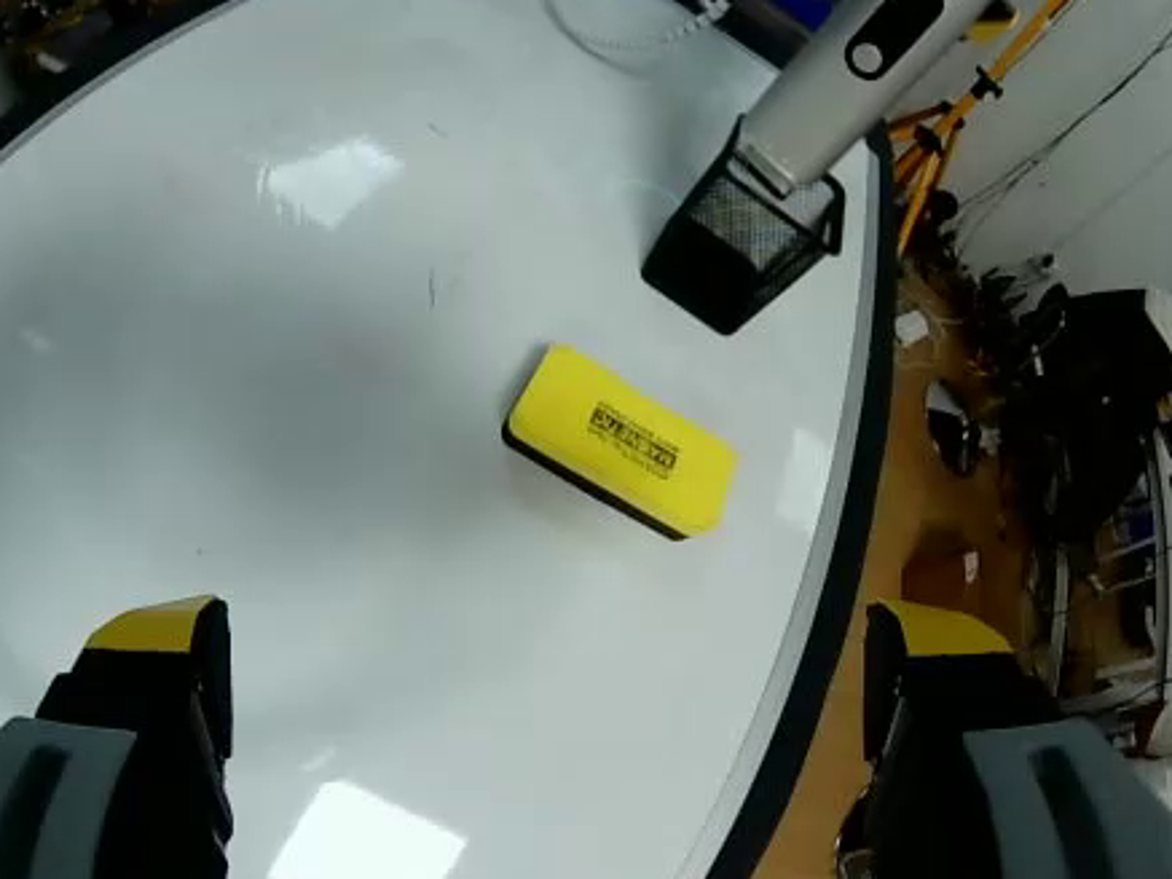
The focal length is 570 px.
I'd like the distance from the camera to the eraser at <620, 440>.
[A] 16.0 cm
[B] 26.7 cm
B
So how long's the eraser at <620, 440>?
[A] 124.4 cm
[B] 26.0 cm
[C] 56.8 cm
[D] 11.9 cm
D
